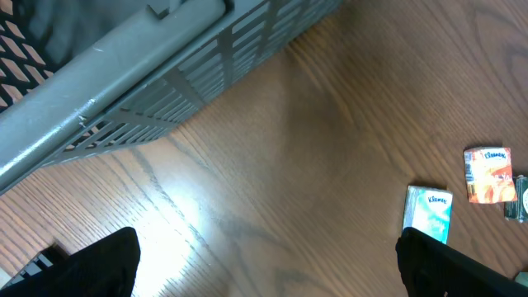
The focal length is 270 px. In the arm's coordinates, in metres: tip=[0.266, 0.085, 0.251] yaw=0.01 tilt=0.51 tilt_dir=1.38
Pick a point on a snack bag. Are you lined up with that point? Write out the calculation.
Snack bag: at (488, 160)
Going straight down, the gripper lands at: (242, 183)
Error right in the image ≈ 0.326 m
Error up in the image ≈ 0.034 m
Image right, in the arm's axes = (cos(yaw), sin(yaw)) = (cos(0.01), sin(0.01)) = (1.000, 0.010)
Image up, in the arm's axes = (-sin(yaw), cos(yaw)) = (-0.010, 1.000)
Move = error right × image right + error up × image up = 0.326 × (1.000, 0.010) + 0.034 × (-0.010, 1.000) = (0.326, 0.037) m
Goal = tip + move = (0.266, 0.085) + (0.326, 0.037) = (0.592, 0.122) m
Length of the move = √(0.326² + 0.037²) = 0.328 m
Lined up (within 0.02 m)? 0.328 ≥ 0.02, so no
